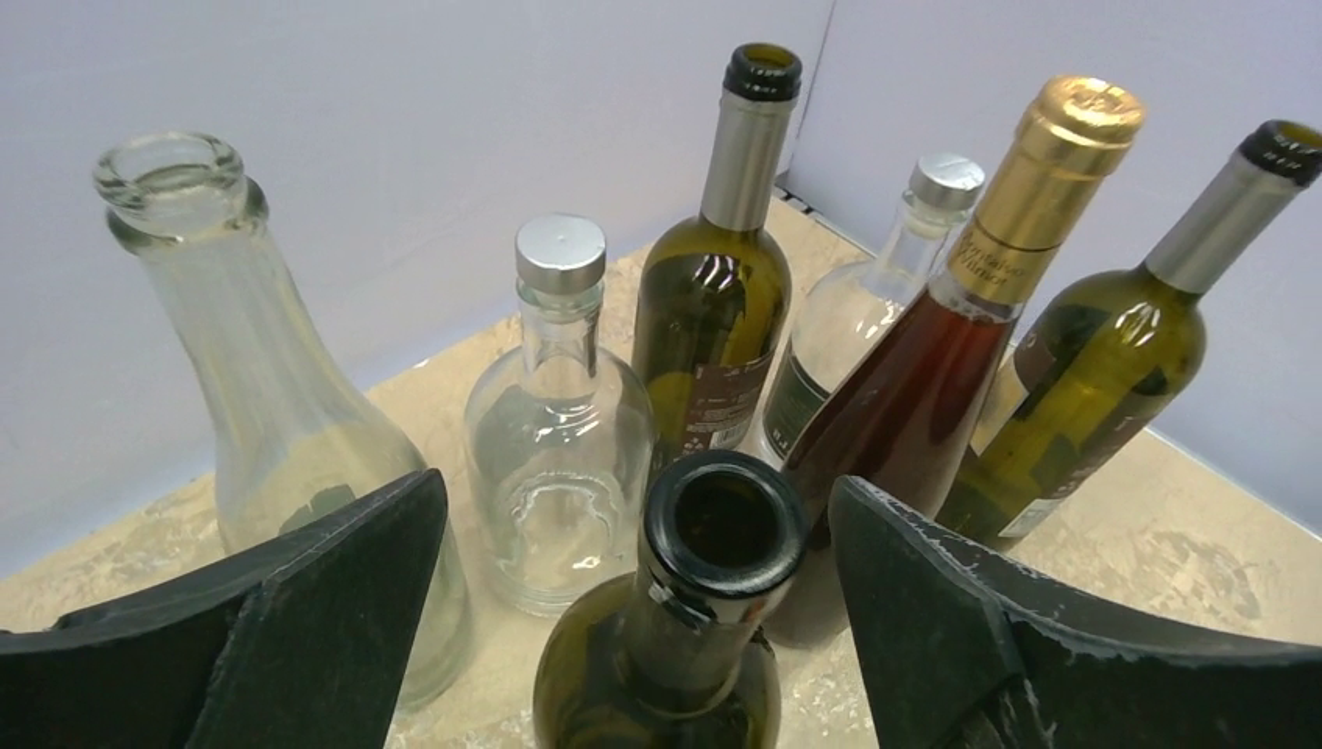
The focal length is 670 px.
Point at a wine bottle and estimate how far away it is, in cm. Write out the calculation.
Pixel: (713, 287)
Edges: (652, 248), (785, 266)
Size in pixels = √((785 − 652)² + (266 − 248)²) = 134 px
Actual size ≈ 6.3 cm
Distance from the camera = focal length × actual size ÷ size in pixels = 670 × 6.3 ÷ 134 = 31.5 cm
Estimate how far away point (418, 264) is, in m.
0.47
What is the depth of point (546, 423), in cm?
29.3
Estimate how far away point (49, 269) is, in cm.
31.5
